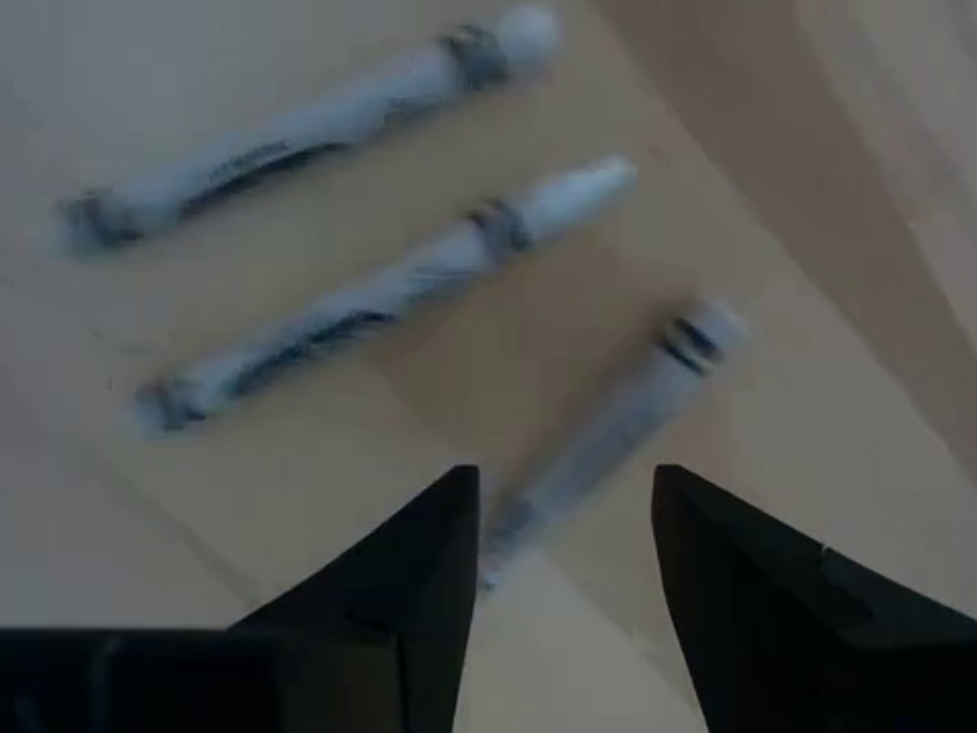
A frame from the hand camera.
The lateral shift required before the jaws line up with the white-tipped crayon at (509, 224) is 11mm left.
Distance from the fingertips to the white crayon at (703, 334): 36mm.
Along the tool axis, the white-tipped crayon at (509, 224) sits beyond the tool tip by 14mm.
In the gripper's frame, the white-tipped crayon at (509, 224) sits relative to its pointing line, up or down, at 40mm up.
